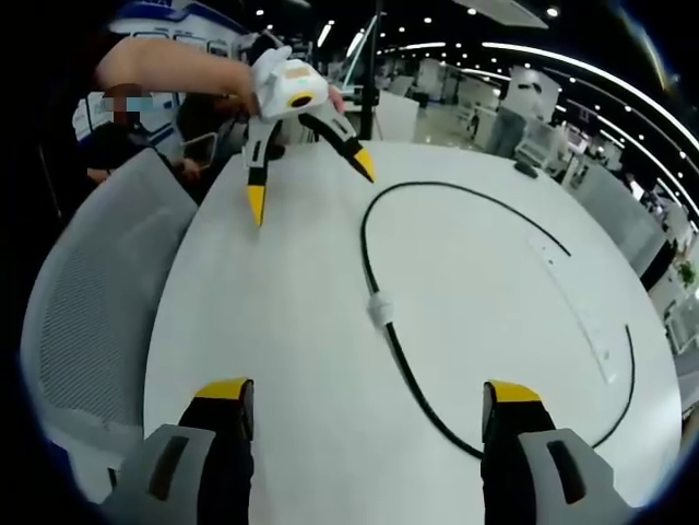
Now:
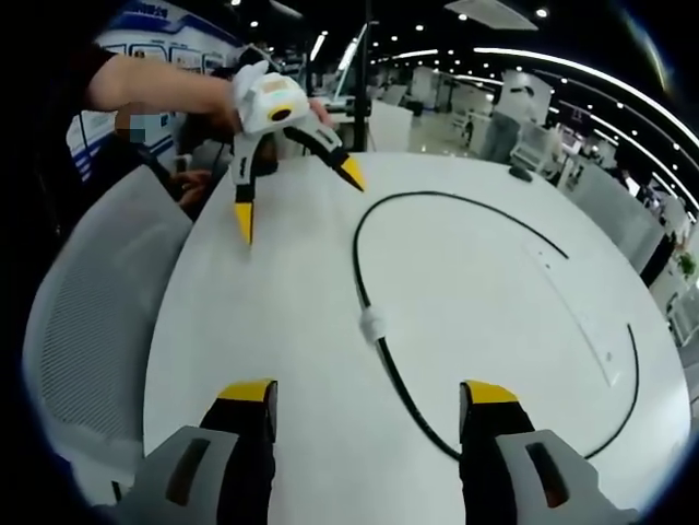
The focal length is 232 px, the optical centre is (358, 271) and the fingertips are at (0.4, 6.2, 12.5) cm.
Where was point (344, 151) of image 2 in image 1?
[356, 140]
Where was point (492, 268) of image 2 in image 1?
[497, 260]
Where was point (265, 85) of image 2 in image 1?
[288, 71]
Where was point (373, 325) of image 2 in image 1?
[381, 310]
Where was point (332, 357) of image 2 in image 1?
[340, 342]
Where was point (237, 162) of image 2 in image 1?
[251, 145]
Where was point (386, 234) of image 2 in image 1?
[394, 221]
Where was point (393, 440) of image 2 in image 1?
[401, 430]
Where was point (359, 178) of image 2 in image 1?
[369, 167]
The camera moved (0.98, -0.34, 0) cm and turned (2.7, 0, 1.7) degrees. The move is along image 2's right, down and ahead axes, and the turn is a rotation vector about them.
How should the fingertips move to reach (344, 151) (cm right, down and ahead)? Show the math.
In image 1: (356, 140)
Lens distortion: too large to triangulate
Depth by eye ≈ 26.8 cm
Right of the camera ≈ -1.8 cm
Down from the camera ≈ -15.4 cm
From the fingertips = (right, down, depth) - fingertips = (-1.8, -15.4, 26.8) - (0.4, 6.2, 12.5) = (-2.2, -21.6, 14.3) cm
Would closing now pinch that exact spot? no
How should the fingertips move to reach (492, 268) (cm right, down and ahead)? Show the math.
In image 1: (497, 260)
Lens distortion: too large to triangulate
Depth by eye ≈ 29.9 cm
Right of the camera ≈ 19.4 cm
Down from the camera ≈ -0.5 cm
From the fingertips = (right, down, depth) - fingertips = (19.4, -0.5, 29.9) - (0.4, 6.2, 12.5) = (19.0, -6.7, 17.4) cm
Would closing now pinch that exact spot? no
